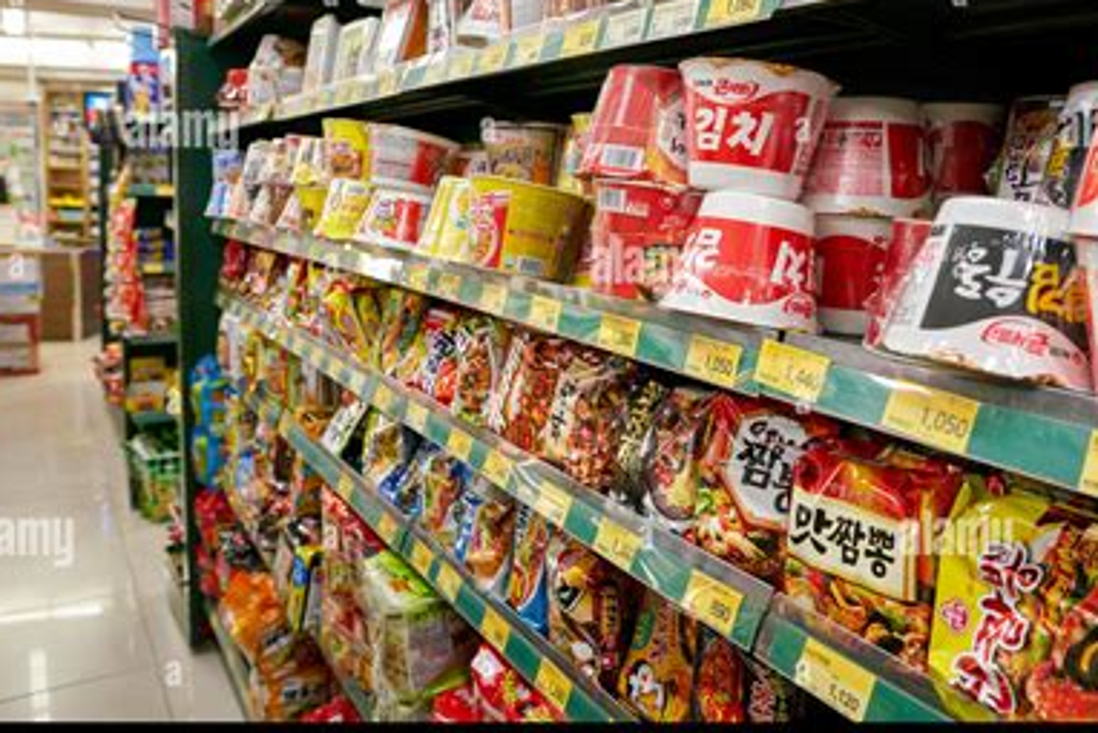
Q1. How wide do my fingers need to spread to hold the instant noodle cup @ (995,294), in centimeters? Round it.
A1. 12 cm

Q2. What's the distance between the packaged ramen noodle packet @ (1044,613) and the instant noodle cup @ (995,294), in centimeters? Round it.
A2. 19 cm

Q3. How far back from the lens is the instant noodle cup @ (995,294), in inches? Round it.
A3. 26 in

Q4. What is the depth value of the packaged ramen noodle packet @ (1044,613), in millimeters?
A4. 688 mm

